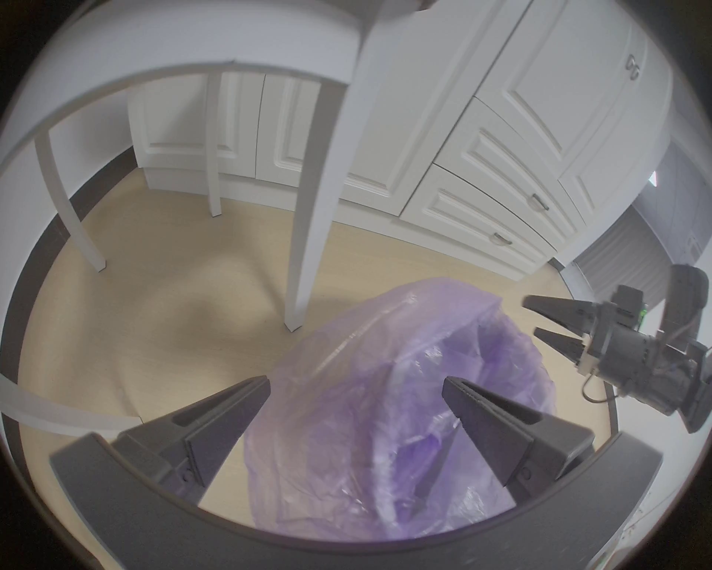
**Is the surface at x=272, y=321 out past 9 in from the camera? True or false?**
true

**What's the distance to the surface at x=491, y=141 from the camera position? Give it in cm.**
I'd say 32 cm.

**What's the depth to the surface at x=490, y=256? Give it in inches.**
26 in.

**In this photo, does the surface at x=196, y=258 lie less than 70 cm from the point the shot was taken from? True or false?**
true

